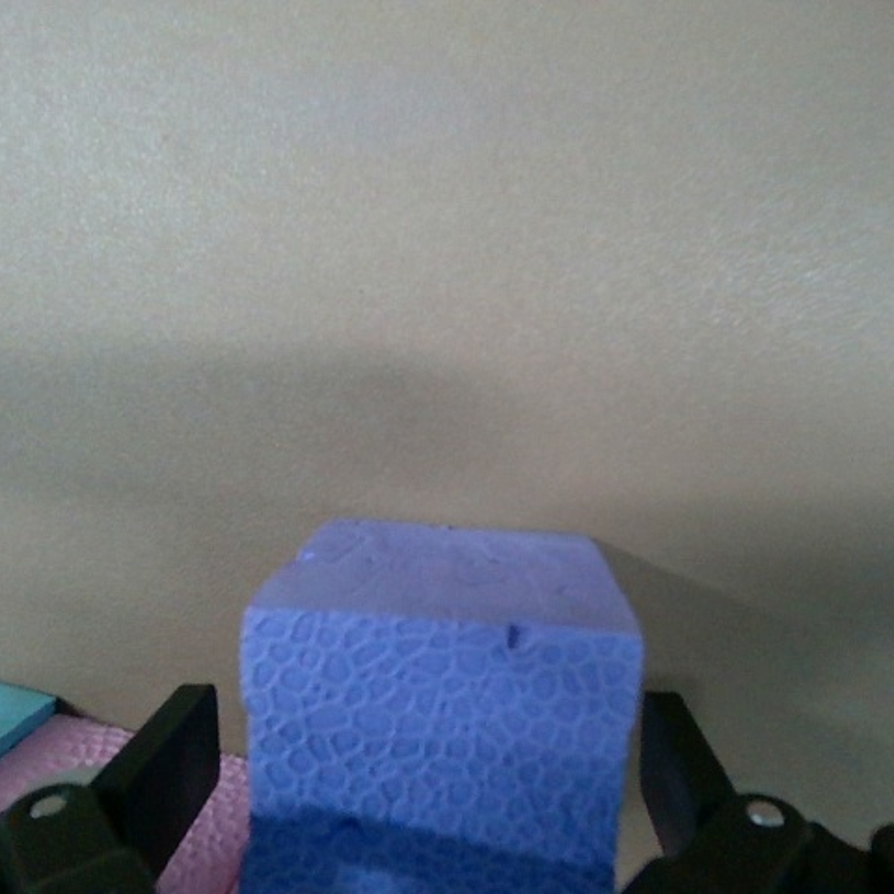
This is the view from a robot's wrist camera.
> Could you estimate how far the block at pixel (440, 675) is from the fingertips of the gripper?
Measured at the fingertips, my distance to the block at pixel (440, 675) is 0.064 m.
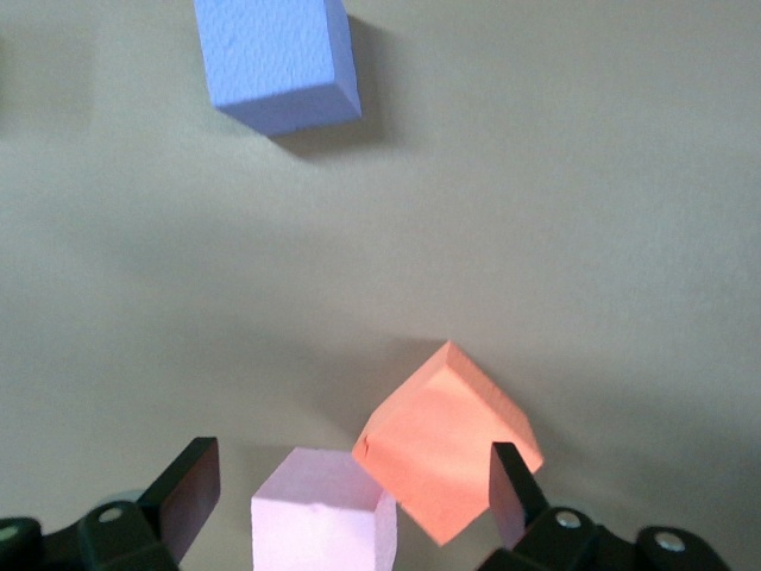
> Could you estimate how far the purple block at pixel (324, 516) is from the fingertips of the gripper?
Measured at the fingertips, my distance to the purple block at pixel (324, 516) is 0.070 m.
